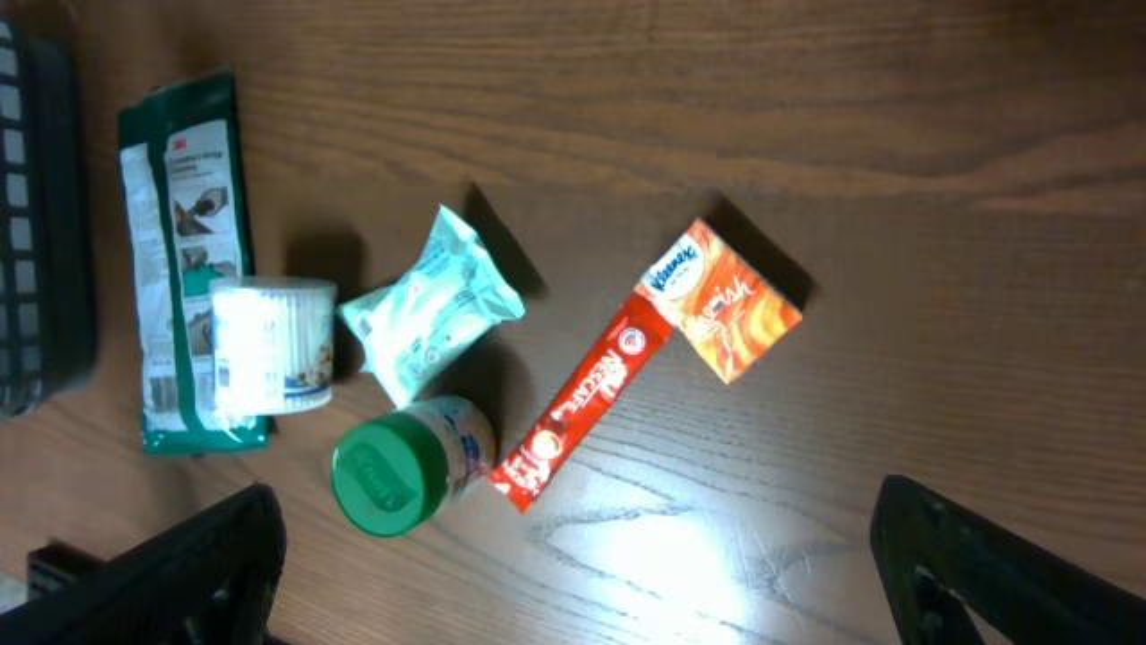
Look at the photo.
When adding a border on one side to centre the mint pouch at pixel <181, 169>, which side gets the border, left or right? left
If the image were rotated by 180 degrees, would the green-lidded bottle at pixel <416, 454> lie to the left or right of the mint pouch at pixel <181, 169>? left
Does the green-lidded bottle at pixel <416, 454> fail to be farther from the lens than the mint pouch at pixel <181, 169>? yes
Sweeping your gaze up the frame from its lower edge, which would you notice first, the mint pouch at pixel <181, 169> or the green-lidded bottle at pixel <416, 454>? the green-lidded bottle
